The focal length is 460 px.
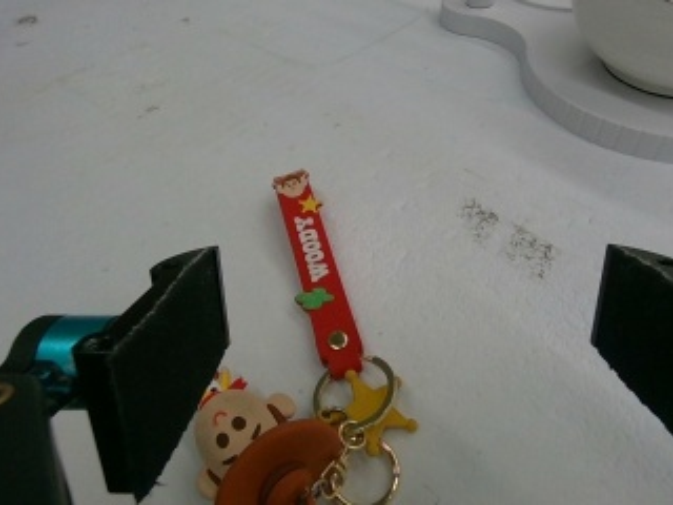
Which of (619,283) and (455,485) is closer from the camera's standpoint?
(619,283)

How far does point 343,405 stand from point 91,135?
0.237m

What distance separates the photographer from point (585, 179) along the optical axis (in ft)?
0.733

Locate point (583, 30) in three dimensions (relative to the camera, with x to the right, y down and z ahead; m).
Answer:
(0.138, -0.124, 0.246)

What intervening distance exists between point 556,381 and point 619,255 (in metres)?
0.083

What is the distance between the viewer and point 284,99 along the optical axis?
11.69 inches

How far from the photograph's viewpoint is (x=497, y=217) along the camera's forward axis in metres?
0.212

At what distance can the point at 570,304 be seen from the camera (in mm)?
177

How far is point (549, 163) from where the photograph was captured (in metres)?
0.234

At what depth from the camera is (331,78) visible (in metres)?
0.311

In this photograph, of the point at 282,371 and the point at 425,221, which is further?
the point at 425,221

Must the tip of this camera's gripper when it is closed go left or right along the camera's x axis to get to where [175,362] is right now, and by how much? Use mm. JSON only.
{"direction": "left", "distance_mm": 43}

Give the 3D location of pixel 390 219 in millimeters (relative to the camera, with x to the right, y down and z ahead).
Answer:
(26, -16, 217)

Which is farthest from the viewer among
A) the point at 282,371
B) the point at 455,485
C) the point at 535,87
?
the point at 535,87

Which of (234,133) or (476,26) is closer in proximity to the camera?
(234,133)

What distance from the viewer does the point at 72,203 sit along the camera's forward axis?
24.8 cm

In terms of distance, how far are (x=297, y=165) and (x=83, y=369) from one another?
0.197 metres

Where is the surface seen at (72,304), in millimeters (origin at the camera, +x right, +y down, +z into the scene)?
(-114, 22, 203)

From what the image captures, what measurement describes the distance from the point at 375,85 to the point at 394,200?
114 mm

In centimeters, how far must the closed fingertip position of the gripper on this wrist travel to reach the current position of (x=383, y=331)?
7.1

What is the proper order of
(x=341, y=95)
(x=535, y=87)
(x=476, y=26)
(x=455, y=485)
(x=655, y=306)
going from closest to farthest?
1. (x=655, y=306)
2. (x=455, y=485)
3. (x=535, y=87)
4. (x=341, y=95)
5. (x=476, y=26)

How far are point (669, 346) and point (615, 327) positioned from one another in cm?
1.6

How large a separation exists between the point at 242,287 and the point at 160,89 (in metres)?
0.193

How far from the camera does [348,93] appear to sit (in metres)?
0.296

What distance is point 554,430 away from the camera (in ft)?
0.480

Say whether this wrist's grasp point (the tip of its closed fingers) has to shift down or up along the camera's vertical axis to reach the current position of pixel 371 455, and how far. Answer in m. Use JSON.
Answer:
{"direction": "down", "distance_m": 0.059}

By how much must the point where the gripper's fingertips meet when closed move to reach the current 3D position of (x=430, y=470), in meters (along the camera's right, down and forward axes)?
(0.015, 0.063, 0.031)
